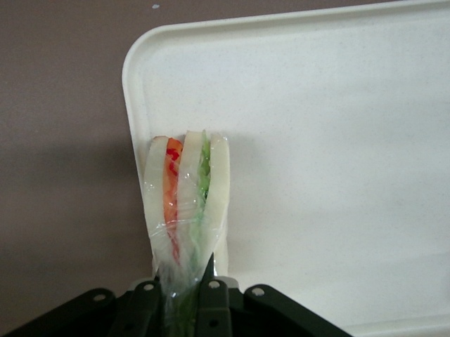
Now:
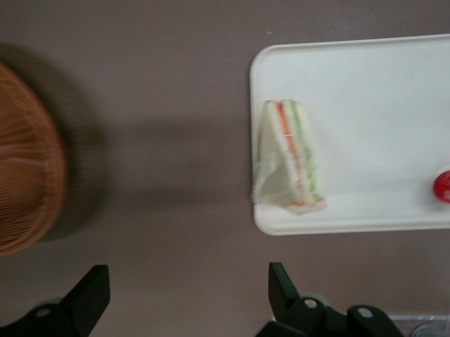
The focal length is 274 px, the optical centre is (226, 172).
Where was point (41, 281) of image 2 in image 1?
out of view
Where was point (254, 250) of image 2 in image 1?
out of view
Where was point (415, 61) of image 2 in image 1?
[426, 48]
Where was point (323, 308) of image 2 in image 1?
on the gripper
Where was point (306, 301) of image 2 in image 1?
on the gripper
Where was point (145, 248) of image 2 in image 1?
out of view
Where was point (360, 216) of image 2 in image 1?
[357, 322]
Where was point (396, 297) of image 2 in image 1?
out of view
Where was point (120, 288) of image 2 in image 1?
out of view
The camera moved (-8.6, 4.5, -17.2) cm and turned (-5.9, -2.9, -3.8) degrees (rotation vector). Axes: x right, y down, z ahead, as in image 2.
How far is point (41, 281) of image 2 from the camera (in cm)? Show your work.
Same point in image 1: out of view, so can't triangulate
Depth ≈ 46.9 cm
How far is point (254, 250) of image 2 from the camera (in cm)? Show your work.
Same point in image 1: out of view, so can't triangulate
Depth ≈ 43.9 cm
